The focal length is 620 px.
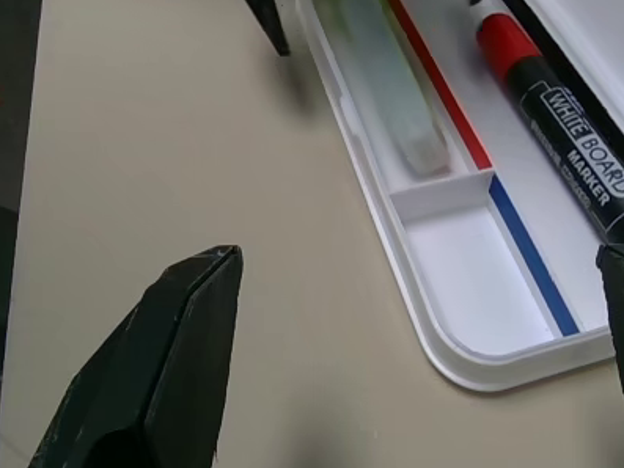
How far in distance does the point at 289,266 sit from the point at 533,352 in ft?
0.24

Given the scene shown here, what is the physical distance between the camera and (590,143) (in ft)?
0.62

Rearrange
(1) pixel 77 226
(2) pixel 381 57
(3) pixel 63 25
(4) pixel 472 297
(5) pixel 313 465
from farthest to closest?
(3) pixel 63 25, (2) pixel 381 57, (1) pixel 77 226, (4) pixel 472 297, (5) pixel 313 465

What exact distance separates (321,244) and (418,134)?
5.0 centimetres

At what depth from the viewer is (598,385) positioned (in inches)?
6.34

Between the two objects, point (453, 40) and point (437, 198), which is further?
point (453, 40)

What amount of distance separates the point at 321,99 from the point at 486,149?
6.5 centimetres

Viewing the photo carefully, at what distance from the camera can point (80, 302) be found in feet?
0.60

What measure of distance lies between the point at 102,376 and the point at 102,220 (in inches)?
4.89

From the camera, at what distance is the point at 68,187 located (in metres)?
0.21

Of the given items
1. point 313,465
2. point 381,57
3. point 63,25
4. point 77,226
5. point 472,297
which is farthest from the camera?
point 63,25

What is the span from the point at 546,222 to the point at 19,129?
115.3cm

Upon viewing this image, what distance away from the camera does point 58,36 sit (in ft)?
0.84

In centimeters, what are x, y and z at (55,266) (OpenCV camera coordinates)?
(-7.6, 1.0, 19.1)

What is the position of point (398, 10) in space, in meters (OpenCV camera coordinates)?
(0.035, -0.090, 0.247)

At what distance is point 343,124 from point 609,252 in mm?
119

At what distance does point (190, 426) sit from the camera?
9.4cm

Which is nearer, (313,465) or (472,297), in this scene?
(313,465)

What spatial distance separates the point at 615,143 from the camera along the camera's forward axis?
0.19 meters

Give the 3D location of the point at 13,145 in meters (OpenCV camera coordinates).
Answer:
(-0.522, -0.156, 1.137)

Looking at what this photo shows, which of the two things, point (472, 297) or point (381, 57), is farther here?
point (381, 57)

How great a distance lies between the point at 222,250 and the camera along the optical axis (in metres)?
0.12

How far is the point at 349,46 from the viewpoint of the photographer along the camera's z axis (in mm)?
235
